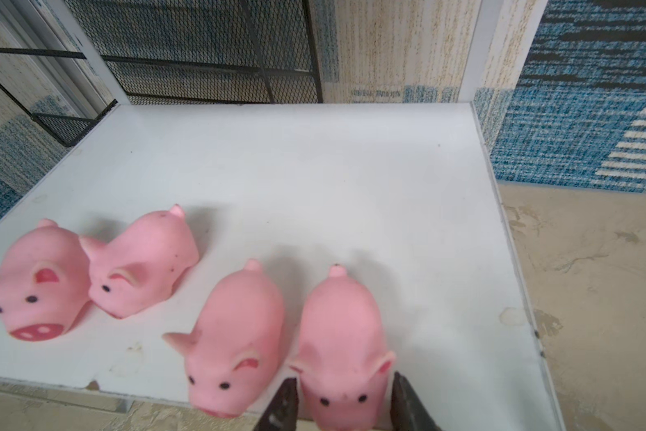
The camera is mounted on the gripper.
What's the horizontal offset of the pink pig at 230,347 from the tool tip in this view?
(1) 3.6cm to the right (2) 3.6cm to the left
2
